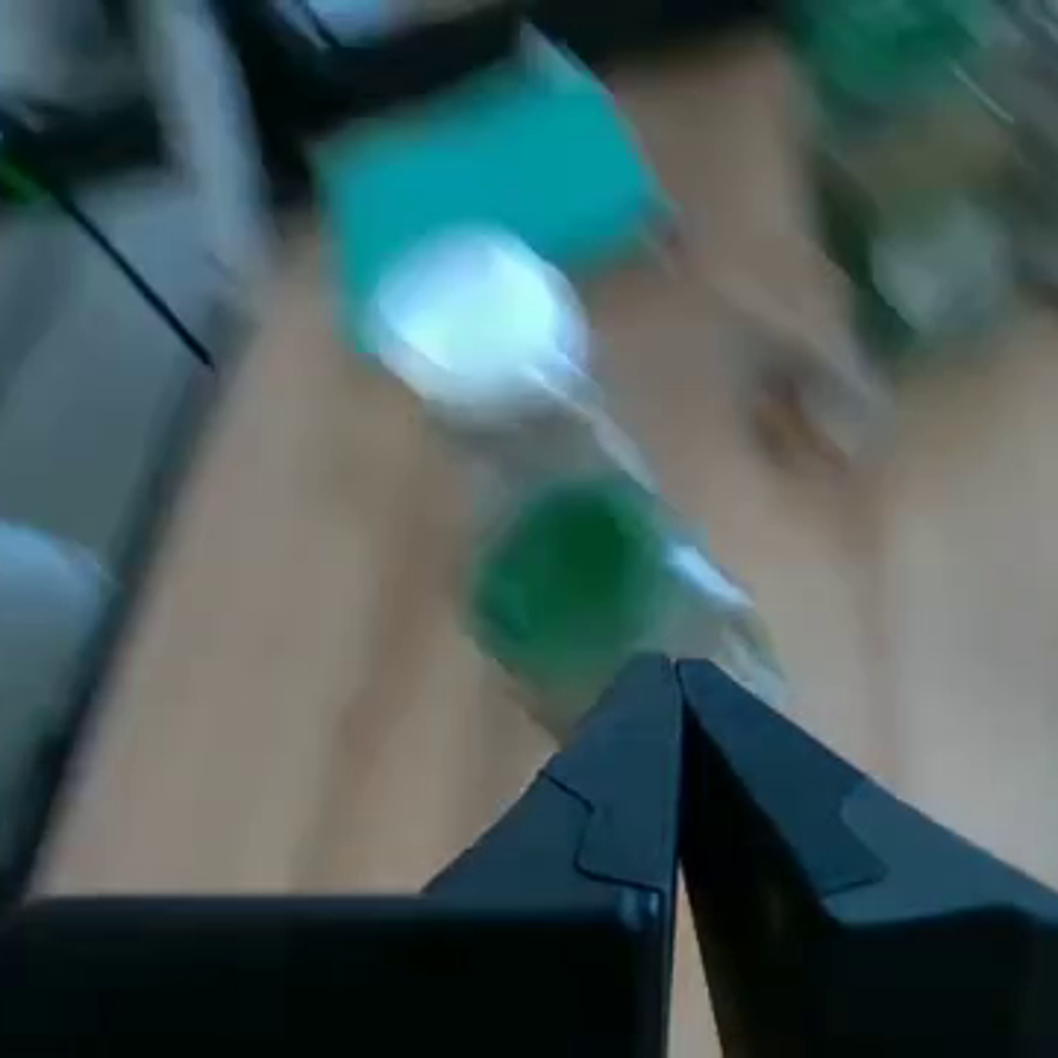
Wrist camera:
the green lid at (571, 589) - width:
3.7 cm.
